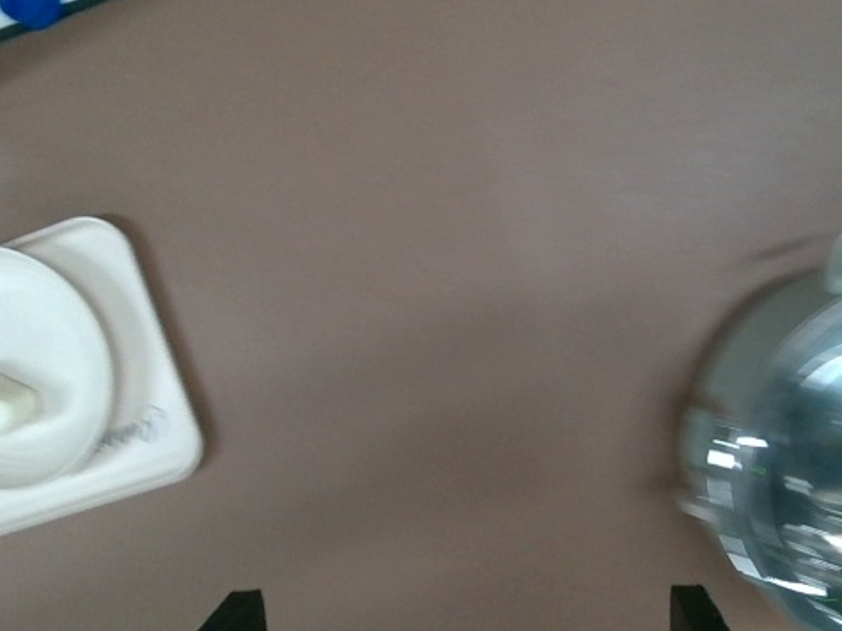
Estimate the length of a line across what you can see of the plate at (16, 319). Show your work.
Physical size ≈ 18.8 cm
Edge pixels: (29, 257), (29, 484)
Size in pixels = 484 - 257 = 227 px
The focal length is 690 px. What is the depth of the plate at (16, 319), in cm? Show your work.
Depth = focal length × physical size / size in pixels = 690 × 18.8 / 227 = 57.1 cm
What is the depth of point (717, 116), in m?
0.481
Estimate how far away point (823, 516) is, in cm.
45.0
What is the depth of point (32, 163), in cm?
53.5
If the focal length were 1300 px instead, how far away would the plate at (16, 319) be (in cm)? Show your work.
Depth = focal length × physical size / size in pixels = 1300 × 18.8 / 227 = 107.7 cm
